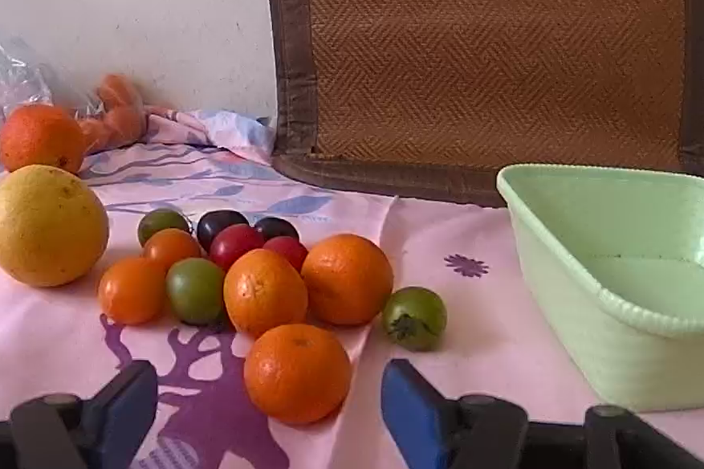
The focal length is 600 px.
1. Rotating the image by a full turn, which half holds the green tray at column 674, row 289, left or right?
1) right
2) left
1
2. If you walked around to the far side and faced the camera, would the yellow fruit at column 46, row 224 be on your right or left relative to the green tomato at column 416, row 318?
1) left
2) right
2
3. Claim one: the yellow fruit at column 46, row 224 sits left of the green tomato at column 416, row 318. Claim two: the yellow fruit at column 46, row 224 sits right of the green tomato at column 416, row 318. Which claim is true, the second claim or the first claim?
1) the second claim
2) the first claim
2
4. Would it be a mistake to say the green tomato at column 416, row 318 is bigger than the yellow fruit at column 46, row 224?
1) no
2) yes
2
